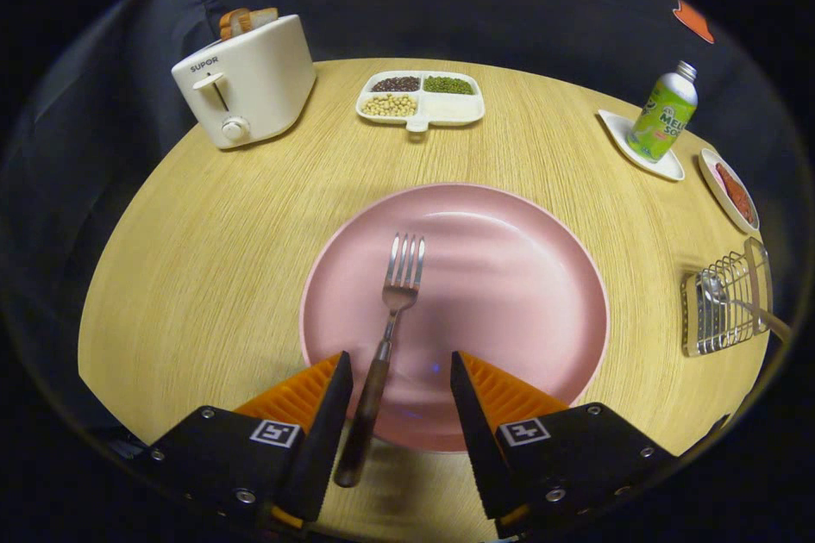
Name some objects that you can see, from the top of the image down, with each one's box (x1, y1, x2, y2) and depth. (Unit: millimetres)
- white toaster: [172, 15, 316, 149], 223 mm
- white divided tray: [355, 71, 485, 133], 304 mm
- pink plate: [300, 184, 609, 452], 198 mm
- fork with brown handle: [335, 234, 425, 488], 200 mm

